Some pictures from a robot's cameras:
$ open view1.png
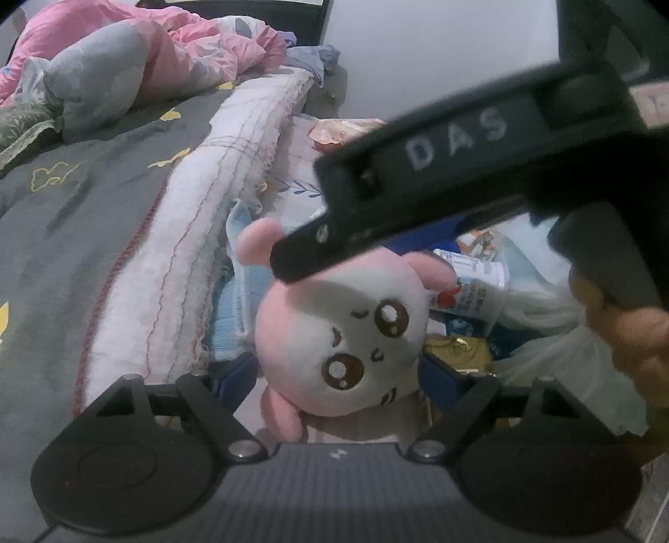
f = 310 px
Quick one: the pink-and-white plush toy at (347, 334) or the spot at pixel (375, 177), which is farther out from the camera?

the pink-and-white plush toy at (347, 334)

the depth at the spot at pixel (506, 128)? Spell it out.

two inches

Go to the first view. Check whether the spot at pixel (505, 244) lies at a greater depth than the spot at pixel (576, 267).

yes

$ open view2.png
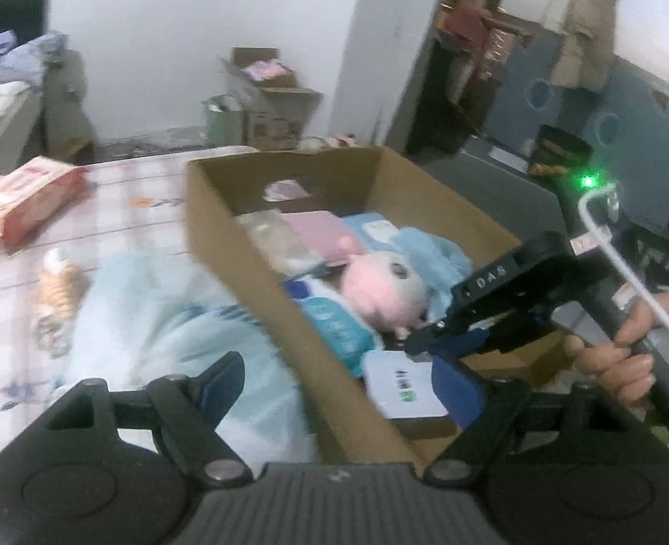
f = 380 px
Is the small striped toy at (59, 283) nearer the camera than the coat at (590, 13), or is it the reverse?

the small striped toy

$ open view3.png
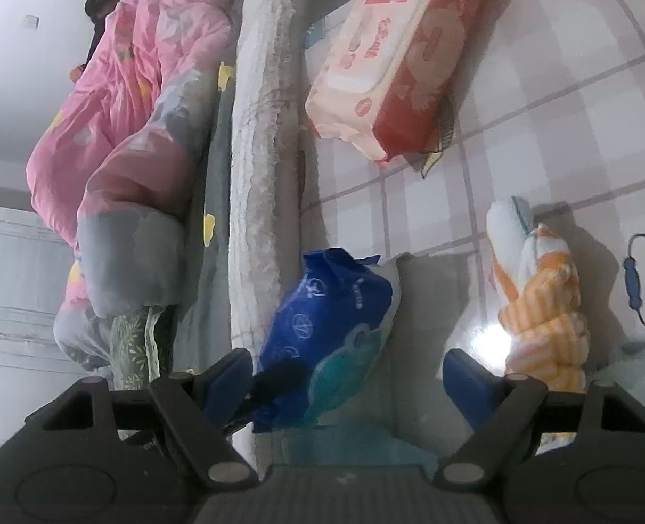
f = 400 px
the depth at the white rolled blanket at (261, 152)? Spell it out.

fifteen inches

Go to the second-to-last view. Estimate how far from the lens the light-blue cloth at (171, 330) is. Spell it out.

nine inches

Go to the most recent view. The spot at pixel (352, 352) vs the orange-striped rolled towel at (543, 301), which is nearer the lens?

the orange-striped rolled towel at (543, 301)

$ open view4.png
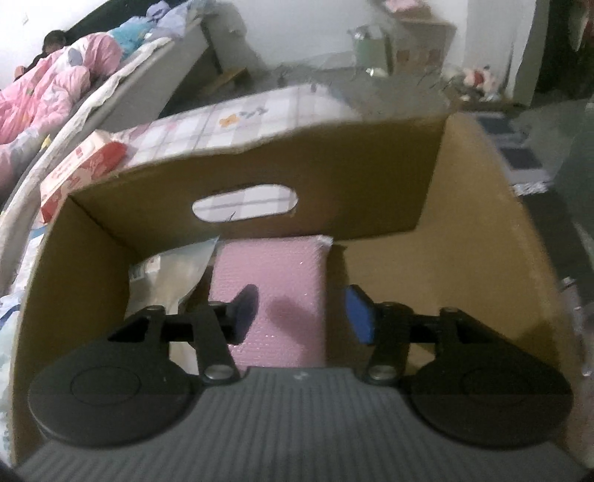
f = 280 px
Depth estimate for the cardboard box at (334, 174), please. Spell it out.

six inches

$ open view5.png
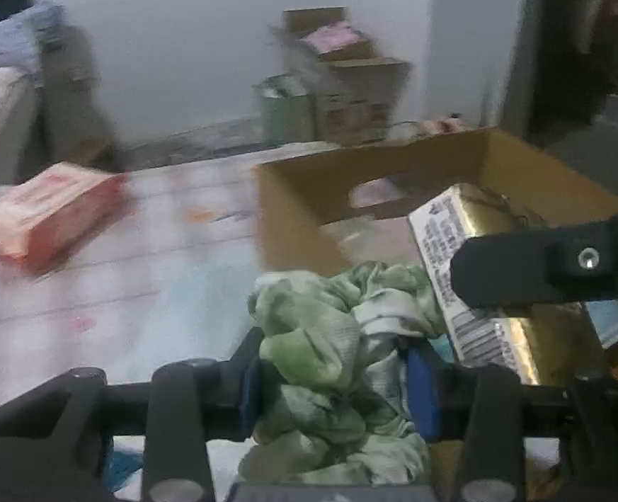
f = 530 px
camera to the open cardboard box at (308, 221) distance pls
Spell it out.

sixteen inches

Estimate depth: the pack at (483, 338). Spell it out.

five inches

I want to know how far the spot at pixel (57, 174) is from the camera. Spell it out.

twenty-four inches

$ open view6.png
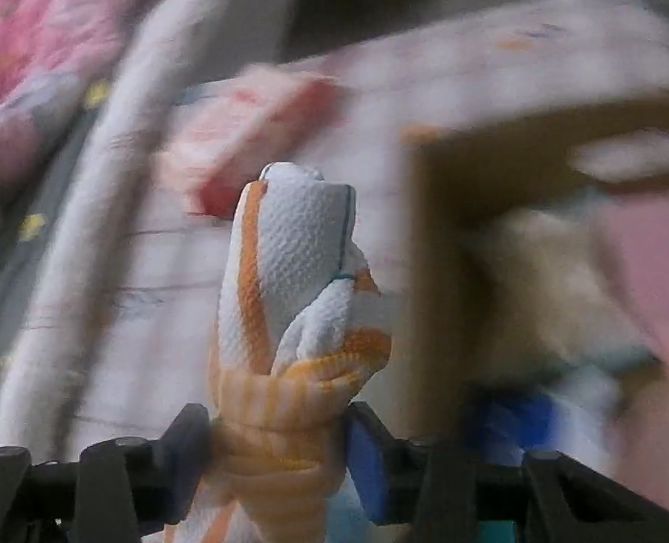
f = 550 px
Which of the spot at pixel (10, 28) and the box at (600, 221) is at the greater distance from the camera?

the spot at pixel (10, 28)

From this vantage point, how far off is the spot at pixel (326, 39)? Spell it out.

fifty-one inches

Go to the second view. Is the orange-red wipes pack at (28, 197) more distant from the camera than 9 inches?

yes

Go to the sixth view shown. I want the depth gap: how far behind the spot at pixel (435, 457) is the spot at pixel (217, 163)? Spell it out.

seventeen inches

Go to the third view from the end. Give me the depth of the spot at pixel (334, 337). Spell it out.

seven inches

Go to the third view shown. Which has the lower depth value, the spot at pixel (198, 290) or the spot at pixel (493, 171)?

the spot at pixel (493, 171)

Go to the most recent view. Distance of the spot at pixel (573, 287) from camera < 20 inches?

yes

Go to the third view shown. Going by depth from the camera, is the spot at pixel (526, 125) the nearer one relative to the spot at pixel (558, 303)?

no

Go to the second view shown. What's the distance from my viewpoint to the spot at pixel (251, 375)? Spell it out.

eight inches

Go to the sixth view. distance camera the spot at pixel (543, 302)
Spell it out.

thirteen inches

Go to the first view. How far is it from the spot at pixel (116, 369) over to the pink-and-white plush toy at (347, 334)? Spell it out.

four inches

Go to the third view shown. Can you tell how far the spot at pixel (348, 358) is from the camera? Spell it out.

seven inches

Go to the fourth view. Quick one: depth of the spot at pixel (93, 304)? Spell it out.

six inches

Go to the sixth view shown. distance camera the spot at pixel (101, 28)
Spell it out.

thirty-five inches

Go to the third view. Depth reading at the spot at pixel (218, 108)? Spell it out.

twenty-three inches

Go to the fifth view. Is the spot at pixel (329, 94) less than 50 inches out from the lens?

no

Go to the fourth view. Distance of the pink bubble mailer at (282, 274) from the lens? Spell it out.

seven inches

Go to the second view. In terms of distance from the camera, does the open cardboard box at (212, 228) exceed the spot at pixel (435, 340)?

yes

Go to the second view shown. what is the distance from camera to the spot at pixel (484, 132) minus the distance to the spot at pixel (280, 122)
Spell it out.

twenty-three inches

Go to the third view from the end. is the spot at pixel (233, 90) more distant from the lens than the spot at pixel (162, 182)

yes

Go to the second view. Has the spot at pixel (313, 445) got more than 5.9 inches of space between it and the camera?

yes

